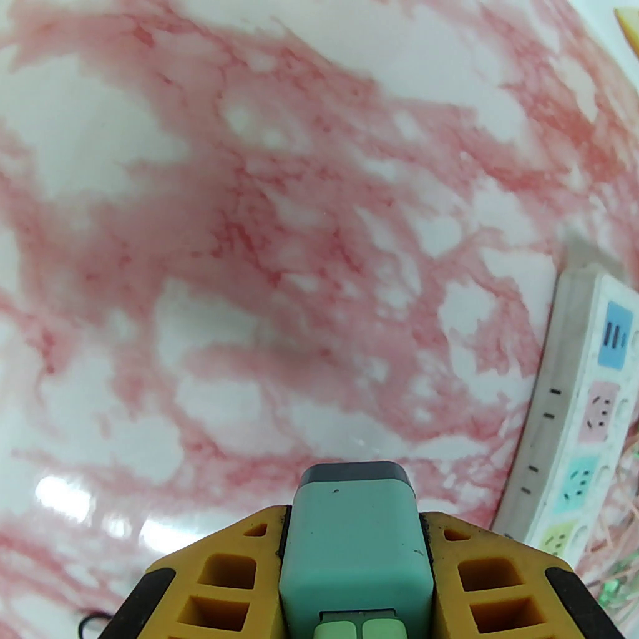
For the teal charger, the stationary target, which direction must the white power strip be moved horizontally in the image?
left
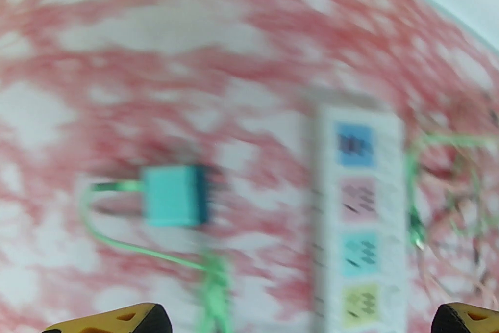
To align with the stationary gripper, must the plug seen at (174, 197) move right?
Yes.
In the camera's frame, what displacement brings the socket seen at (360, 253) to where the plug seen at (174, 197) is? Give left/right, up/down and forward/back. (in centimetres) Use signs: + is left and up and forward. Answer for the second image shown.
12.7, 4.7, -4.0
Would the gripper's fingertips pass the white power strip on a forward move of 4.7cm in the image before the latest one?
No.
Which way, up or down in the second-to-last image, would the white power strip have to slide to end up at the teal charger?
down
